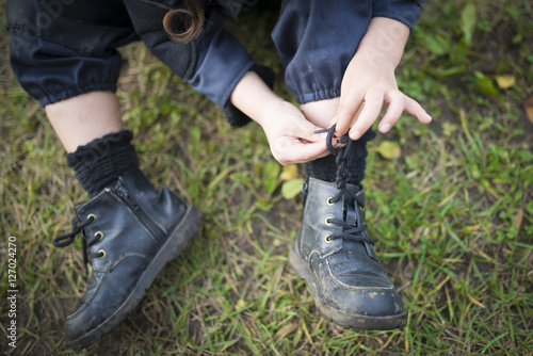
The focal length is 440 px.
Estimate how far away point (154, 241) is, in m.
0.429
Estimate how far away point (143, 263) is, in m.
0.424
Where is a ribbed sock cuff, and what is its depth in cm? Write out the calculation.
Location: (103, 161)
Endpoints: (76, 177), (132, 138)
Size in pixels = sqrt((132 - 76)^2 + (177 - 138)^2) = 68 px
True size ≈ 6.5 cm
Distance from the camera = focal length * true size / size in pixels = 440 * 6.5 / 68 = 42.1 cm
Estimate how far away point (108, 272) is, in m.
0.411
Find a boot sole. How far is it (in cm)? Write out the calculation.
Location: (147, 276)
Endpoints: (78, 351), (200, 213)
Size in pixels = sqrt((200 - 78)^2 + (351 - 213)^2) = 184 px
True size ≈ 18.0 cm
Distance from the camera = focal length * true size / size in pixels = 440 * 18.0 / 184 = 43.0 cm
